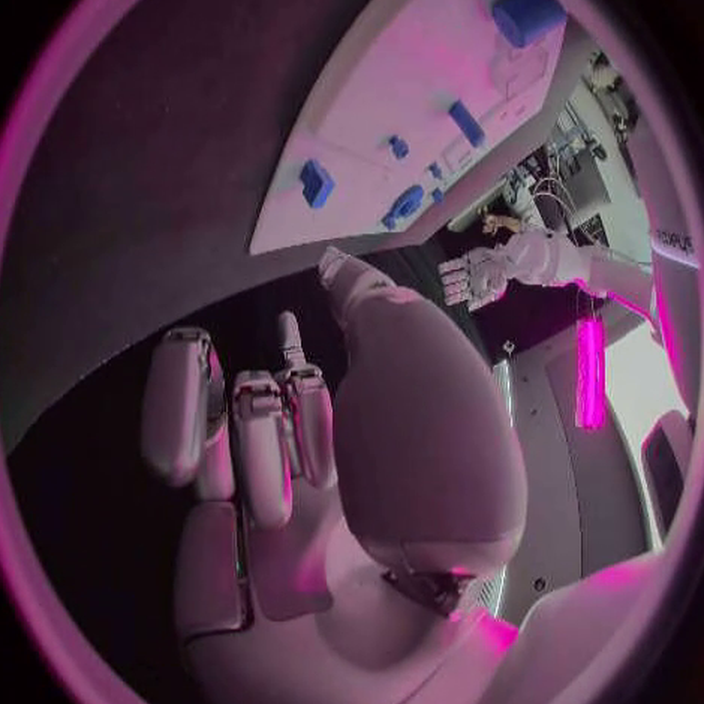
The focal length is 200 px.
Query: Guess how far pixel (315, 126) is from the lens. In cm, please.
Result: ~9.4 cm.
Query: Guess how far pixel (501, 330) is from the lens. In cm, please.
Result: ~237.0 cm.
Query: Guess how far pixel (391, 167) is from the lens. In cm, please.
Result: ~18.5 cm.
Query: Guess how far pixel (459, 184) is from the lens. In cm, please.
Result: ~36.2 cm.
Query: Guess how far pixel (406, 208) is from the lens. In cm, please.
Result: ~27.9 cm.
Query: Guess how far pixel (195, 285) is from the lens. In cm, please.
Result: ~14.8 cm.
